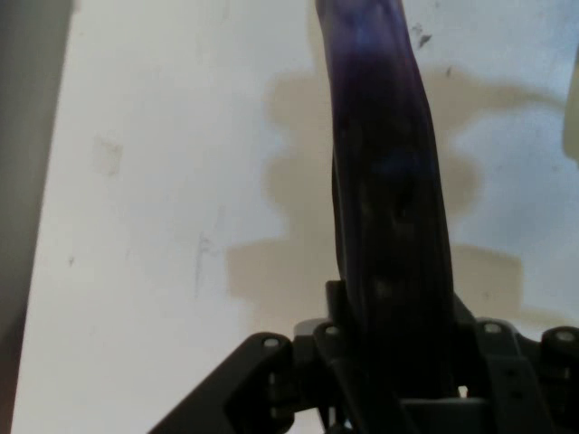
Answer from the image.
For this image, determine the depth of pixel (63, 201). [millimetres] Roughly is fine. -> about 329 mm
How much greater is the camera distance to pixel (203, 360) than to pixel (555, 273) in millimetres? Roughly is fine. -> about 69 mm
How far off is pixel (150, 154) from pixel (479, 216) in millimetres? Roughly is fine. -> about 176 mm
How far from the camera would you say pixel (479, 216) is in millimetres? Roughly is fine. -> about 258 mm
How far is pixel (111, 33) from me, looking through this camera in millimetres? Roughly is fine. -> about 299 mm
